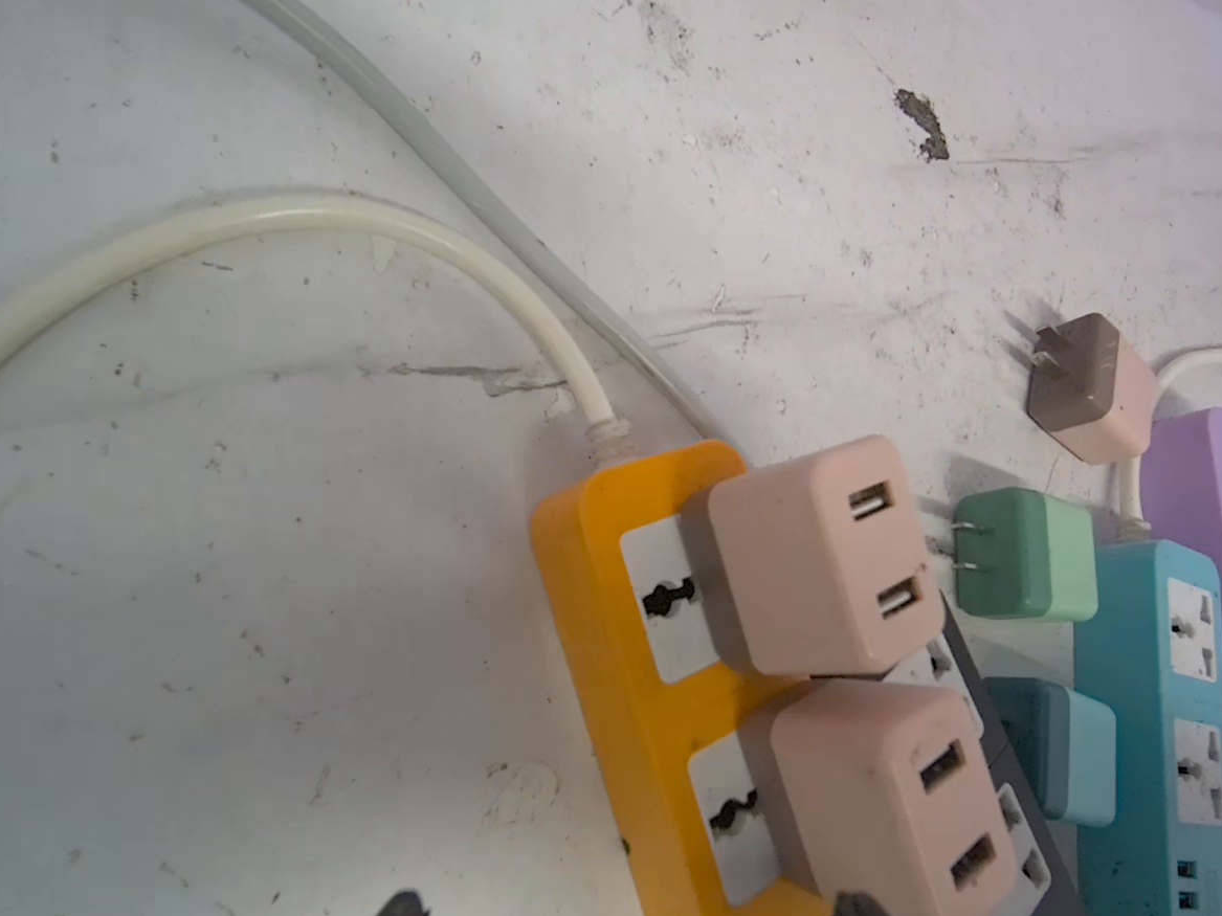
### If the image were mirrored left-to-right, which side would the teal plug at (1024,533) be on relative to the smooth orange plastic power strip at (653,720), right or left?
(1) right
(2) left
2

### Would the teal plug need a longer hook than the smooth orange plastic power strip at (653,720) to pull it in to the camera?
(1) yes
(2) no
1

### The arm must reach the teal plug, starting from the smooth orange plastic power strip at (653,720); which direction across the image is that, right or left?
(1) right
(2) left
1

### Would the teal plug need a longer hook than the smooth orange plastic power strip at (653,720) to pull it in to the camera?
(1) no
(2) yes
2

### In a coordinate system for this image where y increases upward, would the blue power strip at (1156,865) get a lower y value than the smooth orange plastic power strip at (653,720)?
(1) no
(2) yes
2

